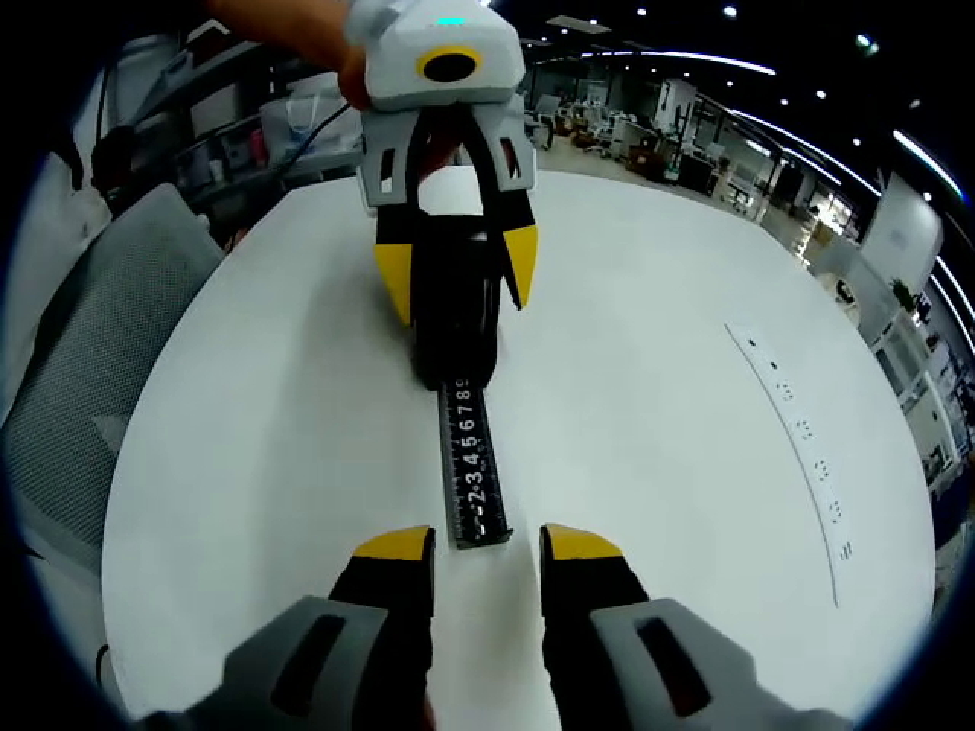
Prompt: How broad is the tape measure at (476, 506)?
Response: 0.025 m

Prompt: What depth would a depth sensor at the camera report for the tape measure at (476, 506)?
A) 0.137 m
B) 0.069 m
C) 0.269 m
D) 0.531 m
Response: A)

